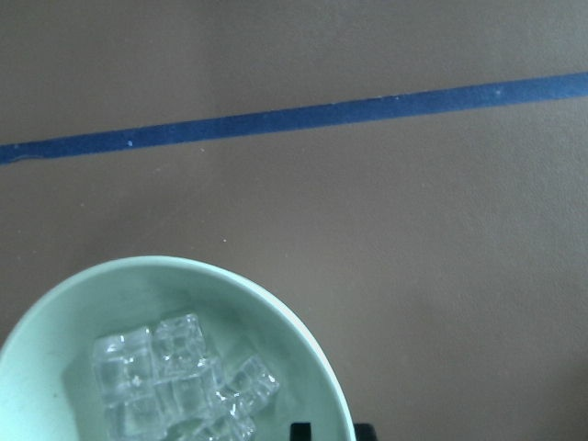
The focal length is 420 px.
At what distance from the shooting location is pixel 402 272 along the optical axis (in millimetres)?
190

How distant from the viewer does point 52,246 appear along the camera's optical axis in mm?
210

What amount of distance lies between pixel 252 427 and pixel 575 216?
168 mm

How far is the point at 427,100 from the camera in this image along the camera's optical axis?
0.19m

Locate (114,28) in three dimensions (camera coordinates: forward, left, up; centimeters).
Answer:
(20.6, 8.8, 9.2)

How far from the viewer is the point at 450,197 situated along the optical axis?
18.7 cm

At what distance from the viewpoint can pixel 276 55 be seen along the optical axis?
7.74 inches

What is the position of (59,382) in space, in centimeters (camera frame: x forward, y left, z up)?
(18.3, 10.2, -7.1)

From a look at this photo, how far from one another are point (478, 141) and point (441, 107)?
22 millimetres

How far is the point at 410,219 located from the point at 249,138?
0.08m

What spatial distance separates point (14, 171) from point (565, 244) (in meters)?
0.26

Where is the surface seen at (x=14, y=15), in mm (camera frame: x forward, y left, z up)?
(212, 141, 103)

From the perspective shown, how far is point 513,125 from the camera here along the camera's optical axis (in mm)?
184

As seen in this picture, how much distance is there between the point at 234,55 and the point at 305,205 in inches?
3.06

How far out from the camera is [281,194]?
196 mm

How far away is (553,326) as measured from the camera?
7.18 inches

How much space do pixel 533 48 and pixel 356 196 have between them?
0.10m

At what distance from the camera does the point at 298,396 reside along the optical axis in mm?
189
